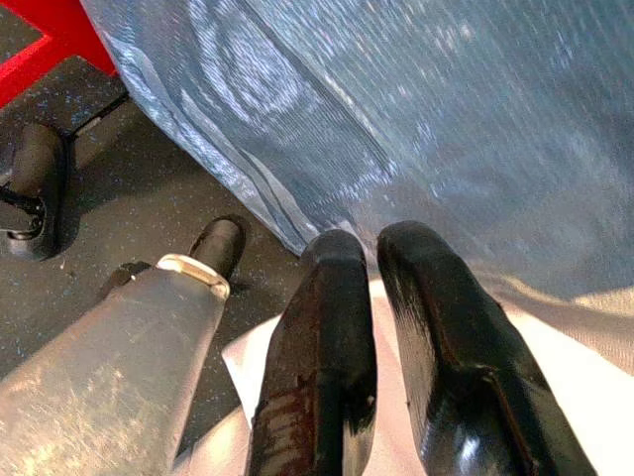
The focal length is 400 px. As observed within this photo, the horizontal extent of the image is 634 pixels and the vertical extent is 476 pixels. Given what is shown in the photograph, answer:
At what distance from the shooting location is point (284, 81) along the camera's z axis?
17.5 cm

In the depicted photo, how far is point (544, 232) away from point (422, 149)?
5.9 cm

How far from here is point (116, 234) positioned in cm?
60.8

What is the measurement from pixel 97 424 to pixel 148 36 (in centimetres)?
22.0

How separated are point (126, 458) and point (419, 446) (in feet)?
0.379

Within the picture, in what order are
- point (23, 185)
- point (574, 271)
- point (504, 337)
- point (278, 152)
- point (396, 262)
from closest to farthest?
point (504, 337), point (396, 262), point (574, 271), point (278, 152), point (23, 185)

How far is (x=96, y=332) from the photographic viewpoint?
0.182 meters

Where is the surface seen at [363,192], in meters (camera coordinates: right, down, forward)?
(0.024, -0.022, 0.206)

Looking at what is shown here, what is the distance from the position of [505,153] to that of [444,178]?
29 mm

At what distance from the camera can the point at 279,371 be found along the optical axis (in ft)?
0.200

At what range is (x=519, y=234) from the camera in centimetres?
16.6

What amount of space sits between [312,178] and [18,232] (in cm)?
51.6

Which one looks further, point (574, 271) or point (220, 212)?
point (220, 212)

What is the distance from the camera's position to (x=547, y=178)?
0.137 metres

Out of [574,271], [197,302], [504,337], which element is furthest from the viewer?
[197,302]

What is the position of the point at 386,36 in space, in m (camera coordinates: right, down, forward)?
(0.023, -0.065, 0.130)

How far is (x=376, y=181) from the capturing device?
190 millimetres

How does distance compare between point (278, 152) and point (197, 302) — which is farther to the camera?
point (197, 302)

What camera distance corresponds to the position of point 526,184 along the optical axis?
0.143 meters

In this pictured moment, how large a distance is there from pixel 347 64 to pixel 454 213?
0.078 m

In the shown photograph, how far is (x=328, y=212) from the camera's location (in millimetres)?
248

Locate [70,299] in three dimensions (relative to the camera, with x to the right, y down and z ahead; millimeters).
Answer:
(-375, 98, 611)

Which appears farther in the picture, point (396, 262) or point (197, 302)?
point (197, 302)
